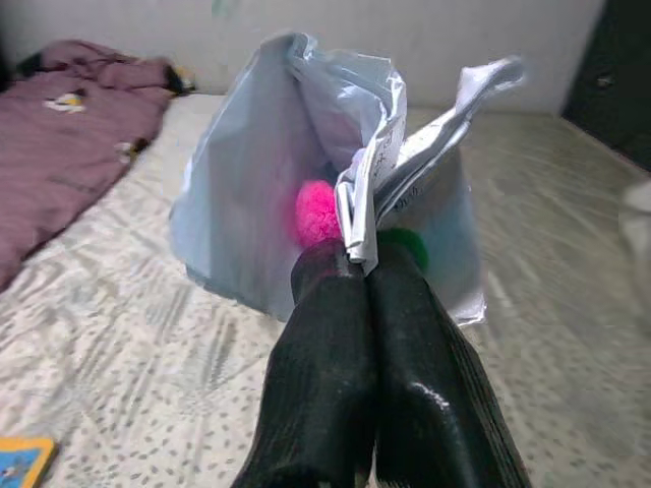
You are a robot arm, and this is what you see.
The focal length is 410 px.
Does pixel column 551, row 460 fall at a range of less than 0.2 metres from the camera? No
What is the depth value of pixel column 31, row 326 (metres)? 0.525 metres
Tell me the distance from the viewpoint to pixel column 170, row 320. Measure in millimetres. 544 millimetres
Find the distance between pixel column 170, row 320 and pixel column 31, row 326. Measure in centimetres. 17.2 centimetres
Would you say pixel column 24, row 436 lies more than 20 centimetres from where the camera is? Yes
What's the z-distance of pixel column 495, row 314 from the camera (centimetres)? 59.4 centimetres
